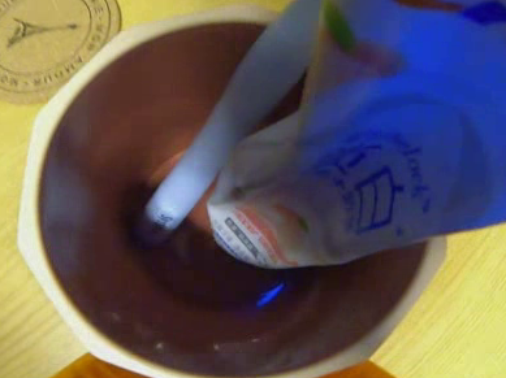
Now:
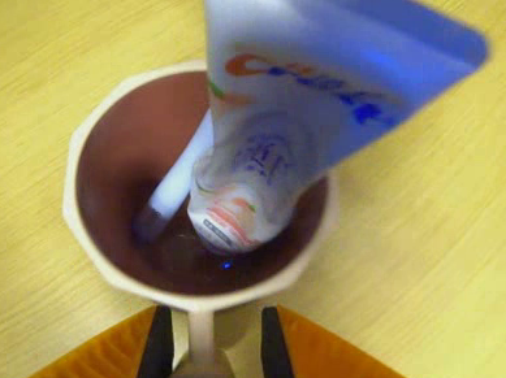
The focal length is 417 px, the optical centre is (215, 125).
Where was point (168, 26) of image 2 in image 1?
out of view
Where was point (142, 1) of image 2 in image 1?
out of view
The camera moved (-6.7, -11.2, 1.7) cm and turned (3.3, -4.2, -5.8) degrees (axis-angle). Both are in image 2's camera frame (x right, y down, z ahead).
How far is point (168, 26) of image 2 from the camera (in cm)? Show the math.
In image 1: out of view, so can't triangulate
Depth by eye: about 27.1 cm
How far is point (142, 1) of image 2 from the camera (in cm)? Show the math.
In image 1: out of view, so can't triangulate
Depth by eye: about 28.2 cm
